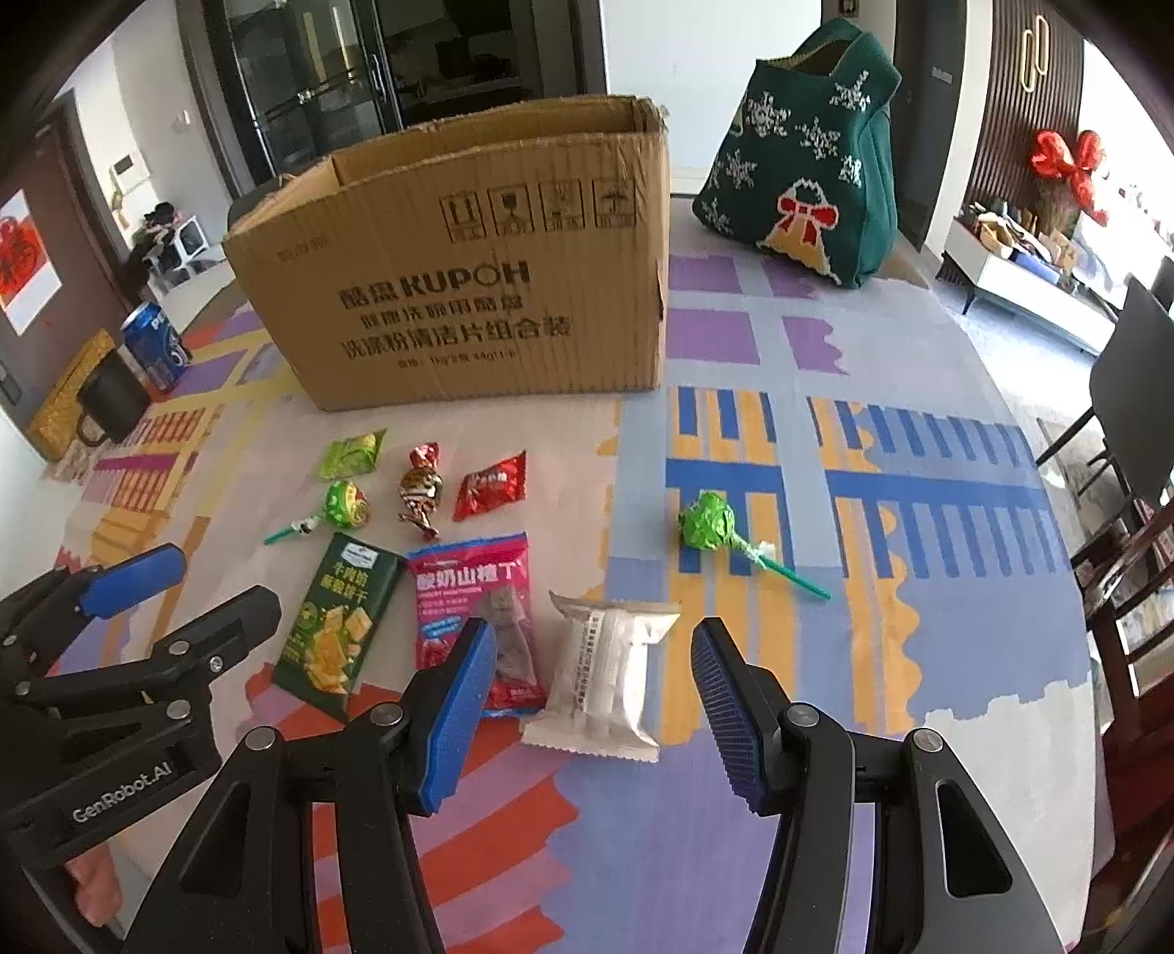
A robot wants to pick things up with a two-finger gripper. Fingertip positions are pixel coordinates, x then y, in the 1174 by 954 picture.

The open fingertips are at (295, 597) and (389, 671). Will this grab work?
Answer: Yes

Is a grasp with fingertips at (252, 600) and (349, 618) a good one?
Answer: No

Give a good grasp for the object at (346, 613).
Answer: [[305, 584], [404, 621]]

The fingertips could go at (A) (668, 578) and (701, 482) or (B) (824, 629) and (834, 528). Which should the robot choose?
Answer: A

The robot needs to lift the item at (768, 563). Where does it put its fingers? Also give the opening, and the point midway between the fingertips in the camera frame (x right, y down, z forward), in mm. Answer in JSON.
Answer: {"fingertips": [[745, 586], [761, 523]], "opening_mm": 32, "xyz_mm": [71, 21, 191]}

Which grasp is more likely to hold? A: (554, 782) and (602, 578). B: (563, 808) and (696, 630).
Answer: A

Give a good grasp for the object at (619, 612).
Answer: [[532, 666], [673, 688]]

